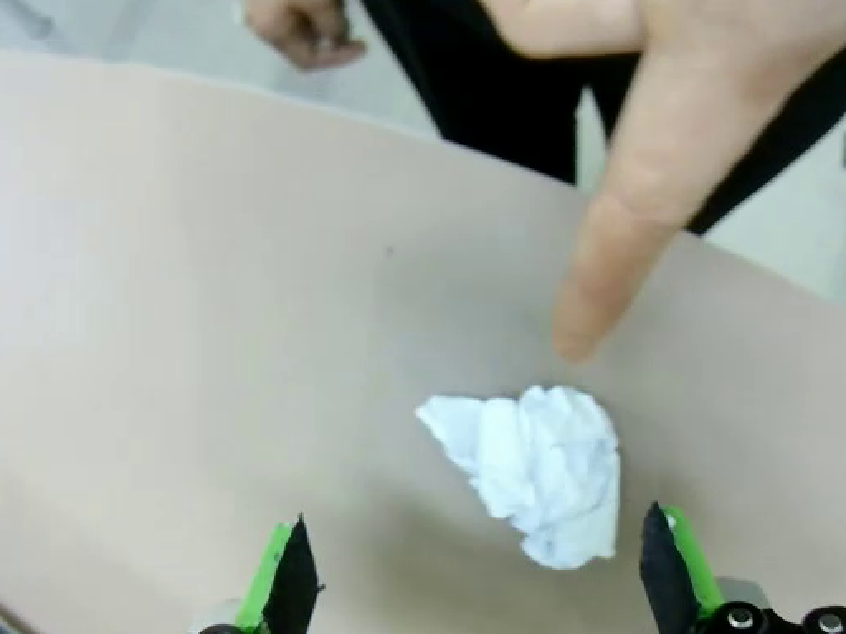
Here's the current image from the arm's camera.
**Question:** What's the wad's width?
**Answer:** 4.6cm

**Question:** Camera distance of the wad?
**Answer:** 17.2cm

